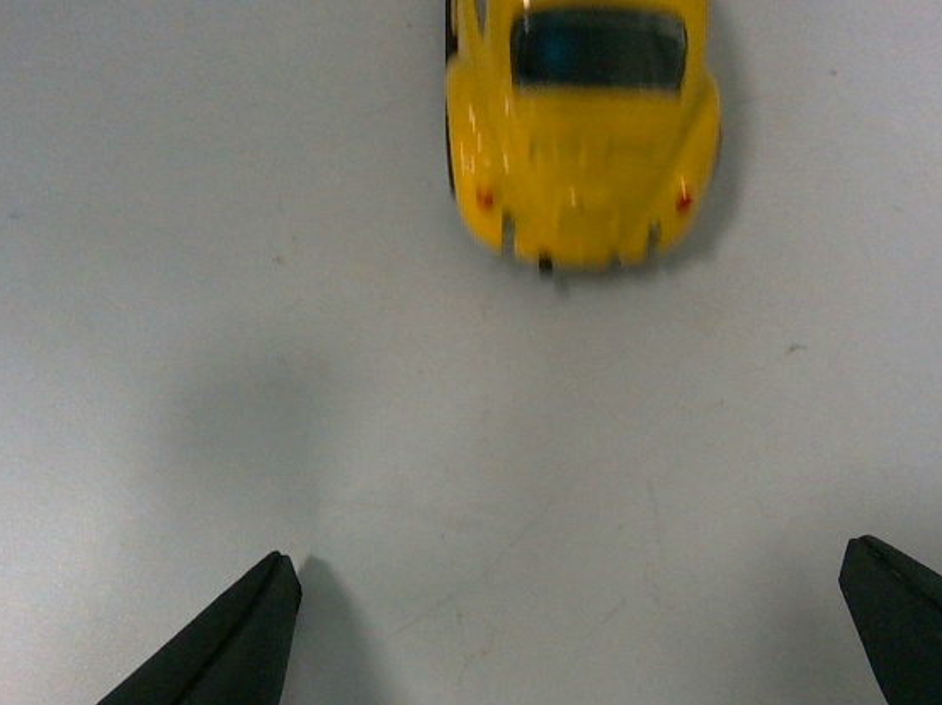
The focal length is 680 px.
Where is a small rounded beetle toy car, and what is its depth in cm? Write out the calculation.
Pixel: (582, 102)
Edges: (446, 135), (718, 135)
Size in pixels = 718 - 446 = 272 px
Actual size ~ 4.6 cm
Distance from the camera = focal length * actual size / size in pixels = 680 * 4.6 / 272 = 11.5 cm
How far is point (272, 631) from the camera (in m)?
0.090
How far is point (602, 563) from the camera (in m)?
0.108
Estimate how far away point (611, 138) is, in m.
0.106
